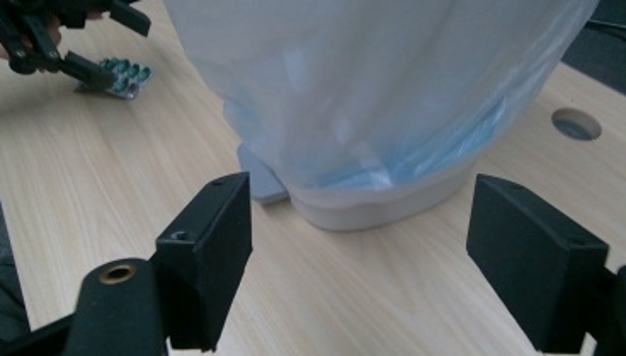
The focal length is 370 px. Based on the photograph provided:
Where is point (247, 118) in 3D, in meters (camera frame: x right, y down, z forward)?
(-0.043, -0.040, 0.247)

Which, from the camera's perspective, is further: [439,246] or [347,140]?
[439,246]

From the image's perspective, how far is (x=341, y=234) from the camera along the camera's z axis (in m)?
0.32

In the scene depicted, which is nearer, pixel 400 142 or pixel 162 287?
pixel 162 287

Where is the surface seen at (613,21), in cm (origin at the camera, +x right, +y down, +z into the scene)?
(144.7, -75.4, 170.9)

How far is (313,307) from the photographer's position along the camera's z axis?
0.932ft

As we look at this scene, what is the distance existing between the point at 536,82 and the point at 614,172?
0.679 feet

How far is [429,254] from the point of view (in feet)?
1.00

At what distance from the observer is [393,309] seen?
0.920ft

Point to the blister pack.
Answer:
(123,75)

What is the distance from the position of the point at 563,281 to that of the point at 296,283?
0.25 m

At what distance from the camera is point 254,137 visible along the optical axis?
9.88 inches

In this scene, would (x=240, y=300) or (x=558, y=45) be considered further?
(x=240, y=300)

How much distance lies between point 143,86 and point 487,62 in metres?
0.40

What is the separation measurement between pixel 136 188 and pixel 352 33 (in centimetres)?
28.5

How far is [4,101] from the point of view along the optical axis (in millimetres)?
443

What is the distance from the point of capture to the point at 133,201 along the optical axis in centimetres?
35.0

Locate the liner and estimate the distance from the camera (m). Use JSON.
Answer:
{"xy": [373, 75], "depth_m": 0.174}

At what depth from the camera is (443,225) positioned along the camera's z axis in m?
0.32
